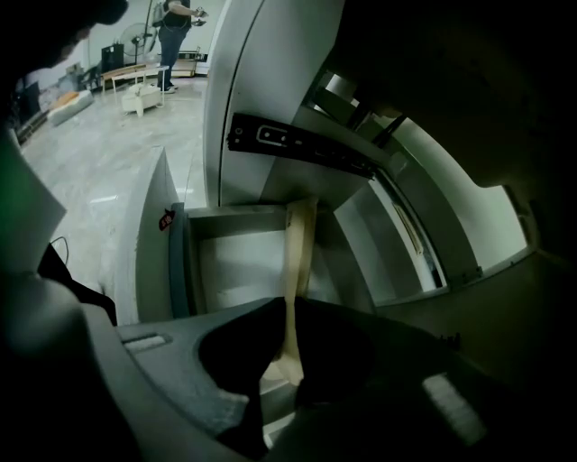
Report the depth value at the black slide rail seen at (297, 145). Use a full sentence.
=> Measured from the camera, the black slide rail seen at (297, 145) is 116 mm away.
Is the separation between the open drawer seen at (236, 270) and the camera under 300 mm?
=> yes
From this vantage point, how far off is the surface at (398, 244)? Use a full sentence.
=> As far as I can tell, the surface at (398, 244) is 342 mm from the camera.
